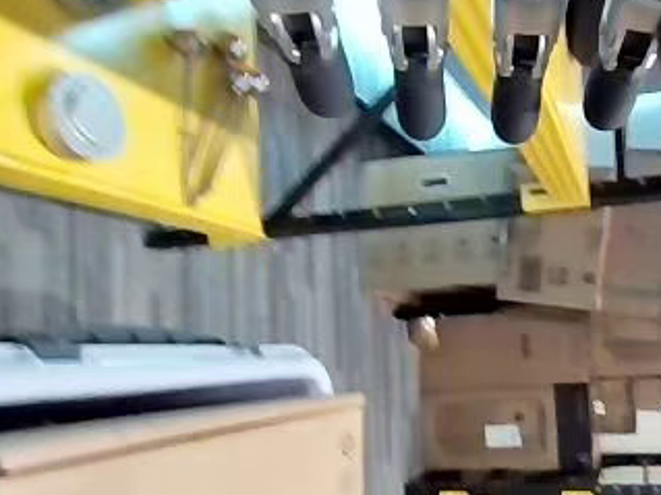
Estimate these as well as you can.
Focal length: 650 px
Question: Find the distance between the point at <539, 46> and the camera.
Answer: 14.5 centimeters

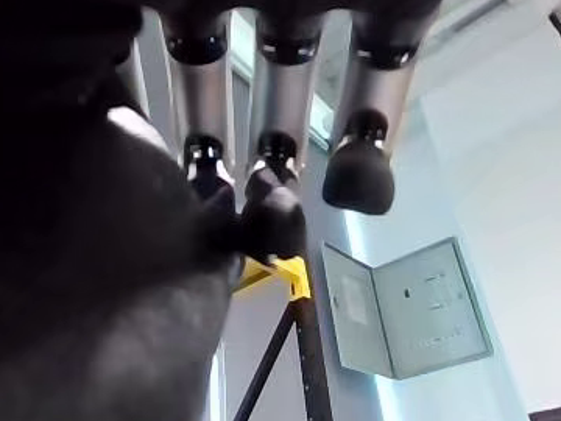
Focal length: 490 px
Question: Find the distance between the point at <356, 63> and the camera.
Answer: 11.5 centimeters

